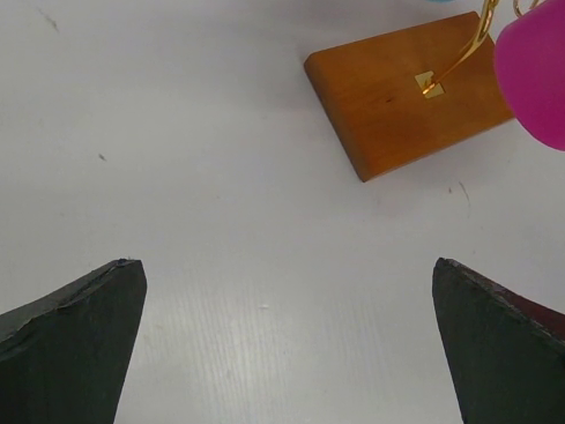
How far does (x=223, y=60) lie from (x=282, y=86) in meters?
0.055

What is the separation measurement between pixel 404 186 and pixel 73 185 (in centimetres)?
27.3

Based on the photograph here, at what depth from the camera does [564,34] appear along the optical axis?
253mm

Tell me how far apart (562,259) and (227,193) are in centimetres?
33.3

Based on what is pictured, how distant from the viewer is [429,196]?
17.79 inches

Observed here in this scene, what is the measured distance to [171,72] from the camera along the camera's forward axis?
408 millimetres

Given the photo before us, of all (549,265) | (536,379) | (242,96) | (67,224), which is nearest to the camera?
(536,379)

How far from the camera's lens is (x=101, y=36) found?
0.397m

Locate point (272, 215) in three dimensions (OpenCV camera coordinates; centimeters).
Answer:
(-0.8, 0.3, 40.0)

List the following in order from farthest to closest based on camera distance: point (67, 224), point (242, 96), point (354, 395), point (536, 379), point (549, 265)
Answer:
point (549, 265), point (242, 96), point (354, 395), point (67, 224), point (536, 379)

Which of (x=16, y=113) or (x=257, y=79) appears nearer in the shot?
(x=16, y=113)

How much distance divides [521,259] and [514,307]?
407mm

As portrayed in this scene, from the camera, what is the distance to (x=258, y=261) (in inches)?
15.18

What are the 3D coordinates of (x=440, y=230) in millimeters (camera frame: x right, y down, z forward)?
(142, 17, 446)

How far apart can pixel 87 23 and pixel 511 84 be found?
317 millimetres

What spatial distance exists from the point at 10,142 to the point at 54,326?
0.305 m

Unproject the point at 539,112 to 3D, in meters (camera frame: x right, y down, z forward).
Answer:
(0.142, -0.055, 0.272)

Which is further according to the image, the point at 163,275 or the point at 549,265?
the point at 549,265

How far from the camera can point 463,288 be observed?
0.121 metres

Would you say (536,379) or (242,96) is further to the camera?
(242,96)

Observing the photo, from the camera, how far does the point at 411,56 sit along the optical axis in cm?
46.5

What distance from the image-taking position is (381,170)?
0.421 meters

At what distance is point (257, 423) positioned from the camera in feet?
1.157
